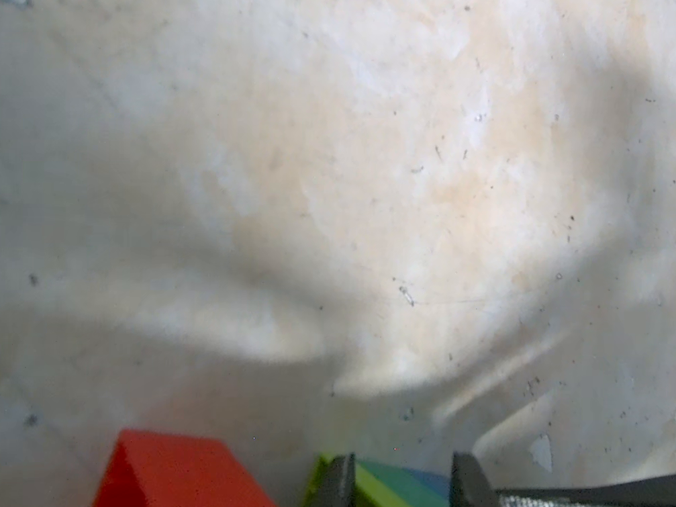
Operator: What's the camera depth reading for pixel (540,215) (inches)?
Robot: 5.9
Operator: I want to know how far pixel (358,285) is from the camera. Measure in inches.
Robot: 4.5
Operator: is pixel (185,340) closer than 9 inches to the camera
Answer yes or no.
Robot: Yes.
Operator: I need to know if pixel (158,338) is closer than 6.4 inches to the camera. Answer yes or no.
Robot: Yes.
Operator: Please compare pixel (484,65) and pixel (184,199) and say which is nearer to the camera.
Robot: pixel (184,199)
